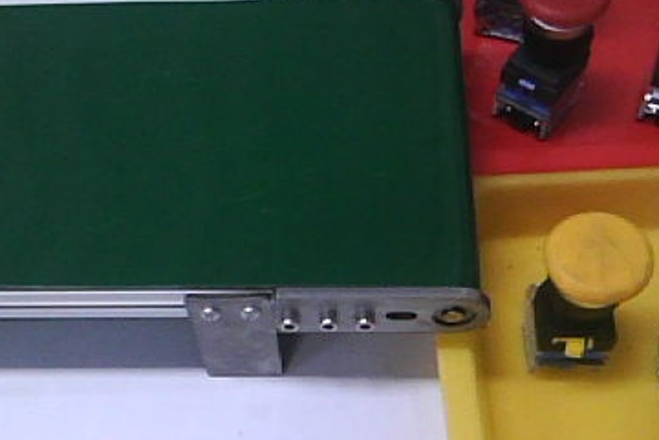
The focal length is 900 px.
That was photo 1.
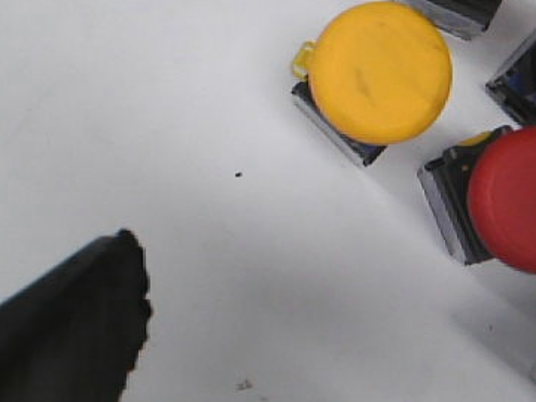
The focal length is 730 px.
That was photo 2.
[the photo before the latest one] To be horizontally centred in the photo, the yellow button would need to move left.
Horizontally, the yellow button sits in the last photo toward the right.
